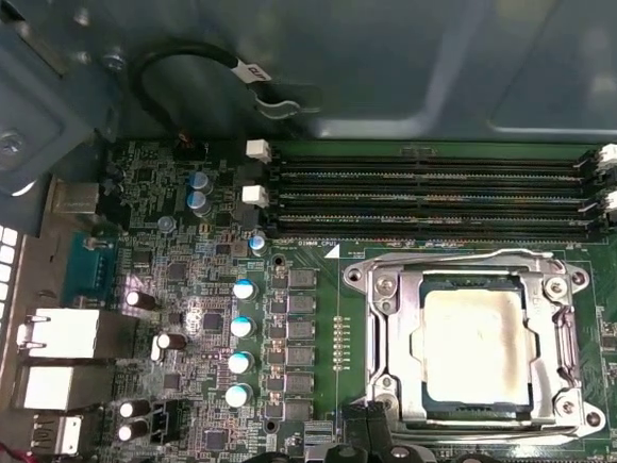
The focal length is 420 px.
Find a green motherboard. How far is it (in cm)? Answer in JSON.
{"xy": [309, 318], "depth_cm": 17.1}
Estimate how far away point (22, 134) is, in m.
0.12
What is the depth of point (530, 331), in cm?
16.6
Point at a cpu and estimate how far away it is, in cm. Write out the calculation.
Location: (474, 356)
Edges: (411, 346), (535, 346)
Span in the image = 535 - 411 = 124 px
Actual span: about 4.9 cm
Depth = focal length * actual span / span in the image = 420 * 4.9 / 124 = 16.6 cm
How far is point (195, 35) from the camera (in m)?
0.14
